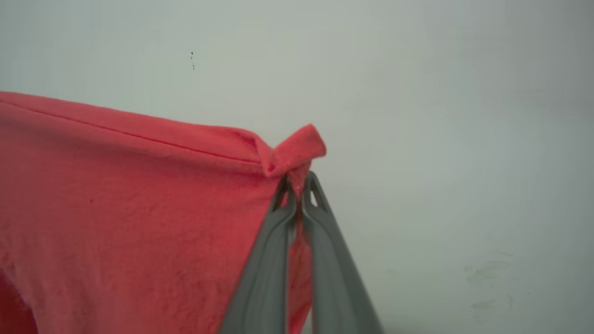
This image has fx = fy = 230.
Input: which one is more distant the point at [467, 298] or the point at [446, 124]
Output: The point at [467, 298].
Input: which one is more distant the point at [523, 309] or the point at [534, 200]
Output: The point at [523, 309].
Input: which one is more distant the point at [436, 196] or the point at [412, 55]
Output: The point at [436, 196].
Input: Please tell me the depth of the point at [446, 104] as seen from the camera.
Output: Approx. 38.1 cm.
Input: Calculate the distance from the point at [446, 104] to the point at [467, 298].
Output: Approx. 42.5 cm.
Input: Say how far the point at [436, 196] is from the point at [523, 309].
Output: Approx. 33.2 cm.
